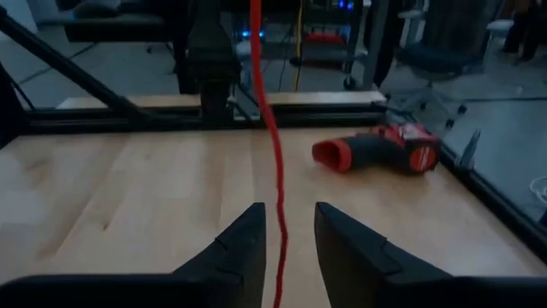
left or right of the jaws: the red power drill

The side of the gripper that the red power drill is on is the right.

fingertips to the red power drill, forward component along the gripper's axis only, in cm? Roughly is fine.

Counting only the direction the gripper points, the red power drill is ahead of the jaw tips by 31 centimeters.

